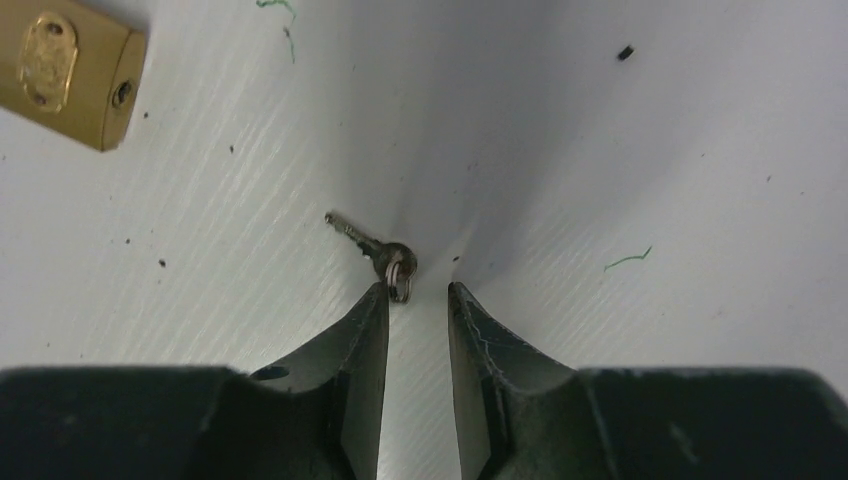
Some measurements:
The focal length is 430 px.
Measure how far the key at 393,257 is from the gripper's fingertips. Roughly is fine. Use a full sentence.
The straight-line distance between the gripper tips and the key at 393,257 is 14mm.
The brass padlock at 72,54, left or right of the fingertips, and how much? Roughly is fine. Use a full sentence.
The side-to-side move that centers the gripper on the brass padlock at 72,54 is 92mm to the left.
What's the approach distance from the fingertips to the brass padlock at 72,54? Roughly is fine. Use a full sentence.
The brass padlock at 72,54 lies ahead of the gripper tips, along the gripper axis, by 30mm.
